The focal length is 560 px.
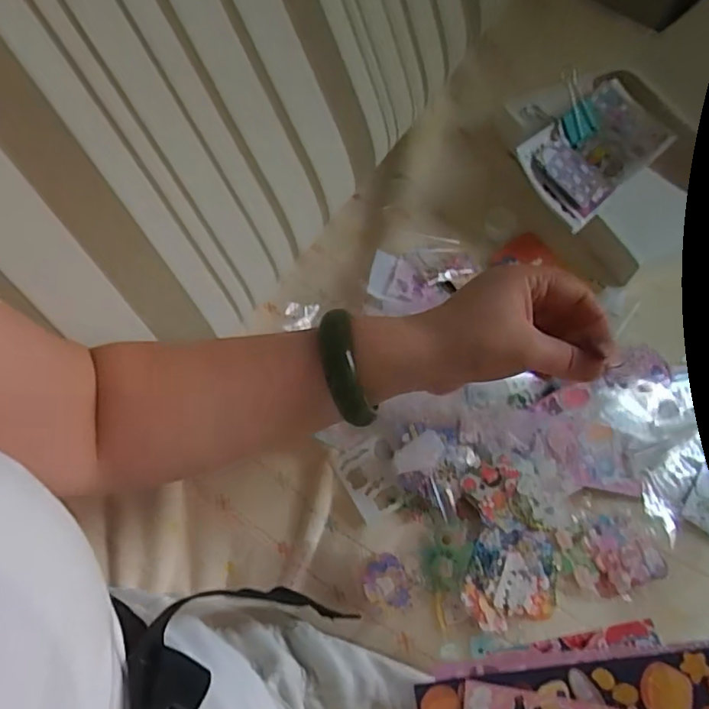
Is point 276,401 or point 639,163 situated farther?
point 639,163

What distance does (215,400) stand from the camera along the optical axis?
0.329 meters

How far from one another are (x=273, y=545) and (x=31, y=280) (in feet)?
0.820

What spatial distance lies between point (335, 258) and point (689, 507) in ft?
1.159

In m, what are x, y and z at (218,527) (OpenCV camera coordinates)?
(-0.104, 0.132, 0.428)

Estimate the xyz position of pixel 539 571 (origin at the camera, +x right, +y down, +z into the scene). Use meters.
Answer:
(0.133, 0.157, 0.405)

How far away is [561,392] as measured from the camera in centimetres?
45.4

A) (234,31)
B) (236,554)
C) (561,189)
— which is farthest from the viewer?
(561,189)

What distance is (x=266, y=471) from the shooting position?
43.9 centimetres

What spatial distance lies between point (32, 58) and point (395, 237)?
304 mm

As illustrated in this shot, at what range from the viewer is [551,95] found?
57.5cm

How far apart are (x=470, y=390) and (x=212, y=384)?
21.8 centimetres

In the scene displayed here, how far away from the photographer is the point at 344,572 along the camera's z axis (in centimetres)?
42.0

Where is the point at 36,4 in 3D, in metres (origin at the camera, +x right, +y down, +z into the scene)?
(-0.158, -0.173, 0.278)

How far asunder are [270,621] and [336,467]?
0.118 metres

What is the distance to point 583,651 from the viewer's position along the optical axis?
0.991ft

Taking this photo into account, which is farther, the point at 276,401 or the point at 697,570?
the point at 697,570

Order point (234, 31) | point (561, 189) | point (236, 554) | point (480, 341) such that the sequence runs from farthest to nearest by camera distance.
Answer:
point (561, 189)
point (236, 554)
point (234, 31)
point (480, 341)

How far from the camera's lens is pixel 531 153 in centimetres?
50.8

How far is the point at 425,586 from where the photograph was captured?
407mm

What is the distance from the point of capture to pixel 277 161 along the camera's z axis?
44.6 cm

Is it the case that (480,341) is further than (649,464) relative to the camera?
No

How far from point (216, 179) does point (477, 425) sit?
266 mm
